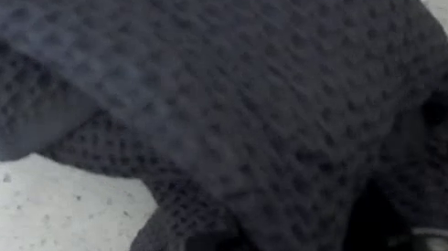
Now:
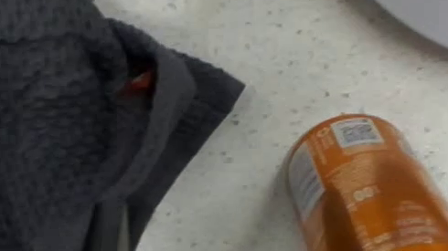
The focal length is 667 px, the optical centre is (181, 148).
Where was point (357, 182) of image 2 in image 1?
out of view
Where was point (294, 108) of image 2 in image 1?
out of view
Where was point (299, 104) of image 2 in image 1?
out of view
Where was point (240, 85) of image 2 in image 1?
out of view
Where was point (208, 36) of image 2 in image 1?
out of view
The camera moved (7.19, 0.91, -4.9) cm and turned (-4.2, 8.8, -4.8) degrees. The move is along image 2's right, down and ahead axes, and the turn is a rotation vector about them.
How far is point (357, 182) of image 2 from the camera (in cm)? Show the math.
In image 1: out of view, so can't triangulate
Depth by eye ≈ 25.3 cm
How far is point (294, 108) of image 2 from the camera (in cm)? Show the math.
In image 1: out of view, so can't triangulate
Depth by eye ≈ 29.5 cm
